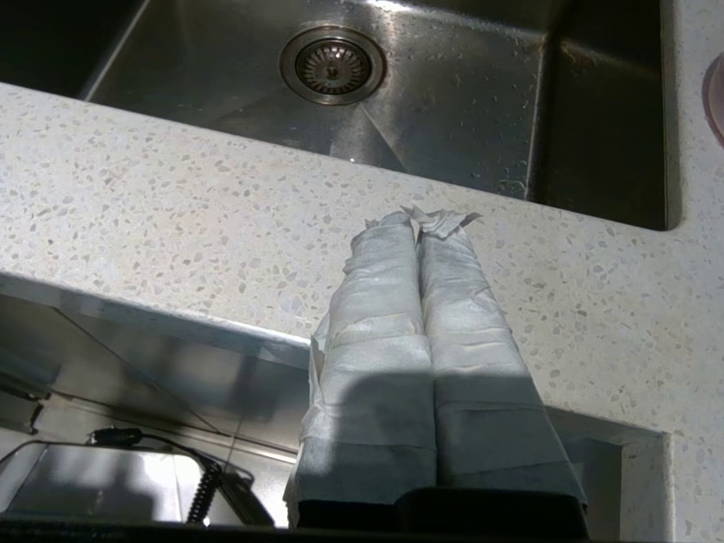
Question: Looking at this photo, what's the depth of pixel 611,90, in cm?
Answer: approximately 39.7 centimetres

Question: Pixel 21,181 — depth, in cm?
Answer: approximately 25.1 centimetres

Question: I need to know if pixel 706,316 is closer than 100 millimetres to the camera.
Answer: no

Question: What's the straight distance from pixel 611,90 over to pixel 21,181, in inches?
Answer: approximately 15.5 inches

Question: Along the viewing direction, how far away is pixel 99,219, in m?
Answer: approximately 0.244 metres

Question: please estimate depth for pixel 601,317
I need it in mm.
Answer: approximately 238 millimetres

